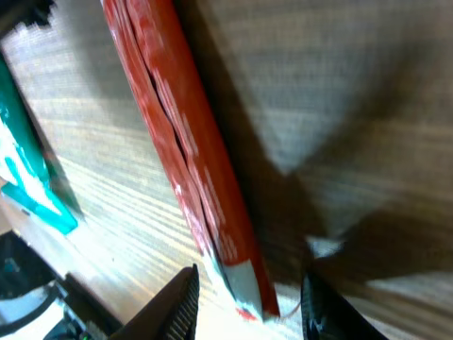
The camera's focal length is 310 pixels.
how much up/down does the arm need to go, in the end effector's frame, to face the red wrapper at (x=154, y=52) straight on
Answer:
Up: 6.6 cm.
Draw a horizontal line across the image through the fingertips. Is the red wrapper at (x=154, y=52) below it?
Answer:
No.
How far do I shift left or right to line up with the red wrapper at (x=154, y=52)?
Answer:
Left: 2.5 cm.
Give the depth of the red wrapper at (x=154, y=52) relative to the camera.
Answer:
Approx. 7.9 cm.
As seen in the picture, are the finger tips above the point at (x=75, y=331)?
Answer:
Yes.
